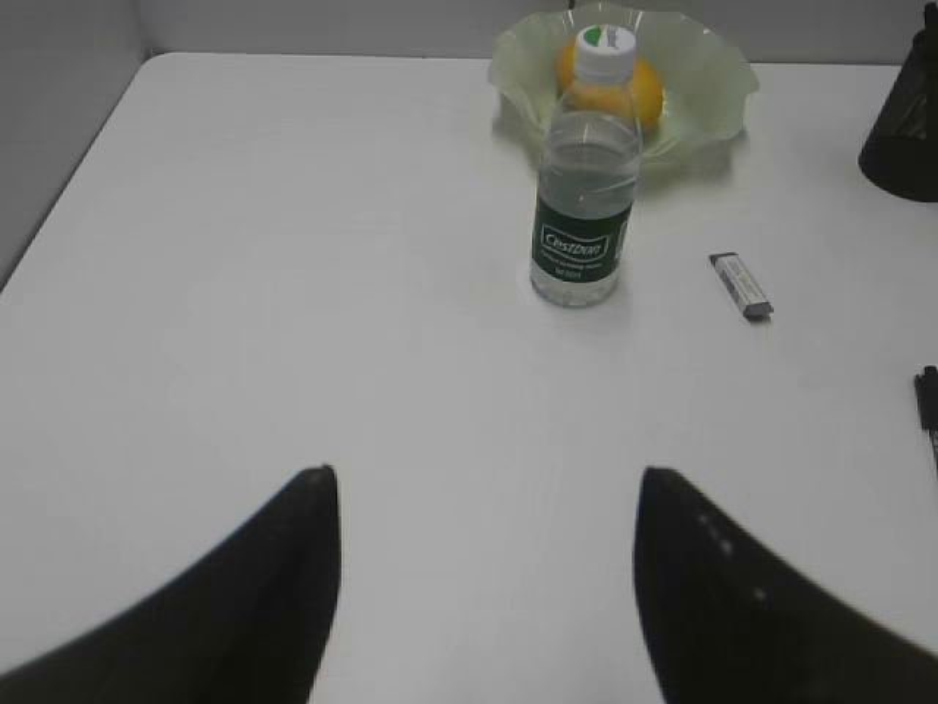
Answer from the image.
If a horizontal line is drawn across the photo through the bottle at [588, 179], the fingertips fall below it.
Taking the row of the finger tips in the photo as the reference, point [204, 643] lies below it.
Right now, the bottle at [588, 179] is 31.5 centimeters from the gripper tips.
